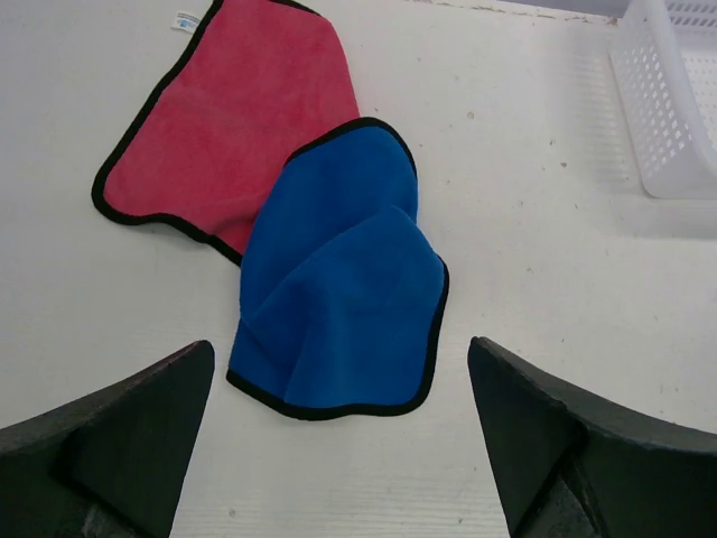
which of the blue towel at (344, 280) and the small white label does the camera see from farther away
=> Between the blue towel at (344, 280) and the small white label, the greater distance from the camera belongs to the small white label.
What's the minimum gripper opening that fits around the blue towel at (344, 280)? I need it in meters.
=> To fit around the blue towel at (344, 280), the fingers should spread 0.169 m.
Quick one: depth of the pink towel at (258, 86)? I need it in meters.
=> From the viewpoint of this photo, the pink towel at (258, 86) is 0.414 m away.
